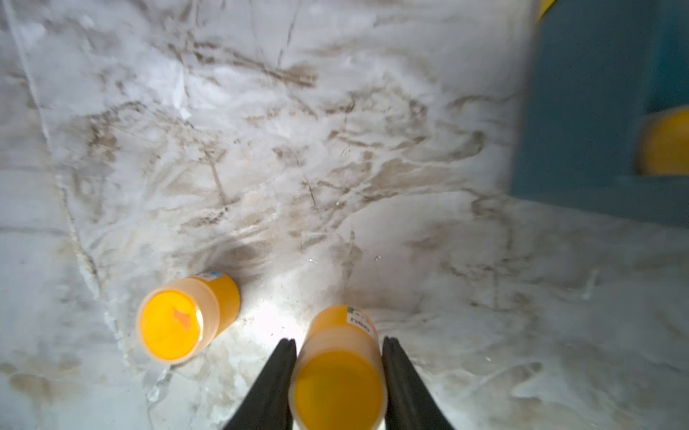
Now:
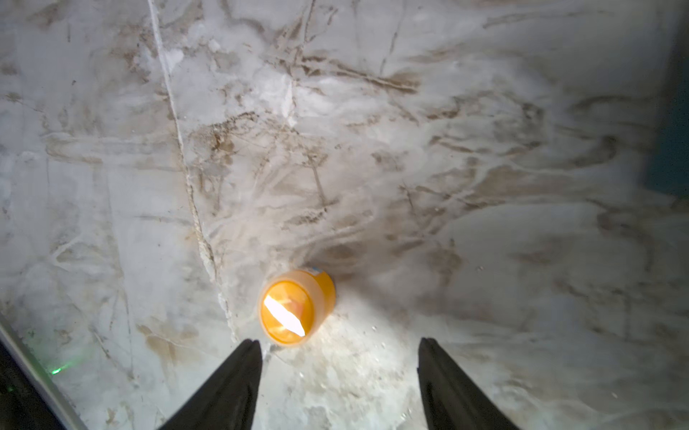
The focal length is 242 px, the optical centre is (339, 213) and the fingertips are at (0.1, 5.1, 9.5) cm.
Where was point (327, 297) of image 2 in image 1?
[225, 303]
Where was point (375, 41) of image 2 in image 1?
[271, 31]
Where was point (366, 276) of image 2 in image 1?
[272, 275]
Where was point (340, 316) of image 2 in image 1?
[246, 321]
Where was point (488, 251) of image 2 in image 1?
[385, 240]
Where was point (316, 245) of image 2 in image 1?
[218, 248]
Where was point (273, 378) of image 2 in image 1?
[176, 397]
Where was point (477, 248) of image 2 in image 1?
[375, 238]
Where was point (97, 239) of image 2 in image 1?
out of view
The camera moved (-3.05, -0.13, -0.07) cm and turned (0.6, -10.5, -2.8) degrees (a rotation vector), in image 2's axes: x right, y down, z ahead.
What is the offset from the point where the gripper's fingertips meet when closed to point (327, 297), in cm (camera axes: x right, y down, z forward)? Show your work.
Same point in image 1: (225, 303)
Lens distortion: small
Corrected for the turn = (225, 303) rotated by (-0.6, 10.5, 2.8) degrees = (271, 296)
Parallax in x = 271 - 327 = -56 px
Pixels from centre = 271 - 339 = -68 px
Depth = (focal length * move right - pixels from centre * move ahead) / parallax = (242 * (-3.05) - (-68) * (-0.07)) / (-56) = (-738.1 - 4.76) / (-56) = -742.86 / (-56) = 13.3 cm
Right of the camera ~ -0.6 cm
Down from the camera ~ 4.3 cm
From the fingertips = (right, down, depth) - fingertips = (-0.6, 4.3, 13.3) - (0.1, 5.1, 9.5) = (-0.7, -0.8, 3.8) cm
Would the fingertips close on that exact spot? no
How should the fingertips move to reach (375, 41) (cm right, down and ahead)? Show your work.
Same point in image 1: (271, 31)
Lens distortion: small
Corrected for the turn = (271, 31) rotated by (-0.6, 10.5, 2.8) degrees = (326, 38)
Parallax in x = 326 - 375 = -49 px
Pixels from centre = 326 - 339 = -13 px
Depth = (focal length * move right - pixels from centre * move ahead) / parallax = (242 * (-3.05) - (-13) * (-0.07)) / (-49) = (-738.1 - 0.91) / (-49) = -739.01 / (-49) = 15.1 cm
Right of the camera ~ 2.2 cm
Down from the camera ~ -10.0 cm
From the fingertips = (right, down, depth) - fingertips = (2.2, -10.0, 15.1) - (0.1, 5.1, 9.5) = (2.1, -15.1, 5.6) cm
Would the fingertips close on that exact spot? no
